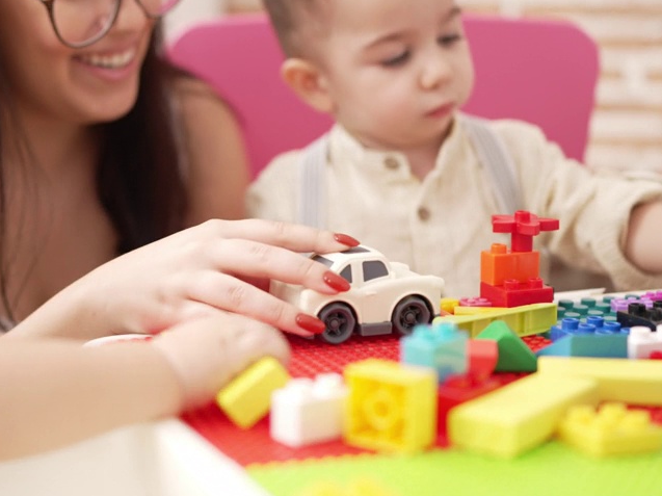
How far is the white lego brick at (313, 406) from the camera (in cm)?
56.9
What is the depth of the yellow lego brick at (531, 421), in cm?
55.3
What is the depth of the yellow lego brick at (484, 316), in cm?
77.2
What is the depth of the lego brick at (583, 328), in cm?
75.3
